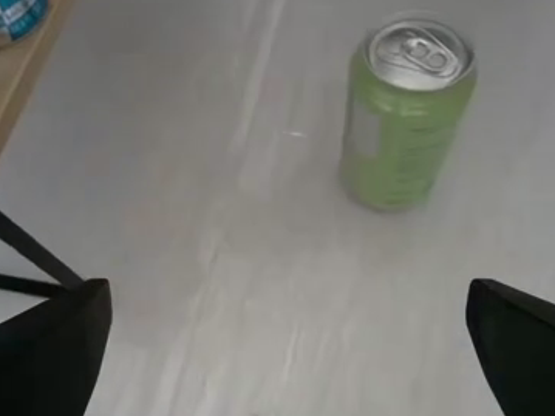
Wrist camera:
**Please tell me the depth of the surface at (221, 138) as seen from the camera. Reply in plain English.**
Looks like 0.386 metres.

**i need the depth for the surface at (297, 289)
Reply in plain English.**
About 0.330 metres.

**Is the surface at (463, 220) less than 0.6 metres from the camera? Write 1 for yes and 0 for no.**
1

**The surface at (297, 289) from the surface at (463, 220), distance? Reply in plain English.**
The distance is about 0.121 metres.

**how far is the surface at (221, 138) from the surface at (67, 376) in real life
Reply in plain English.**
About 0.314 metres, straight-line.

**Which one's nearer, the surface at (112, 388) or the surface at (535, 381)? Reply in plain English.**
The surface at (535, 381) is nearer.

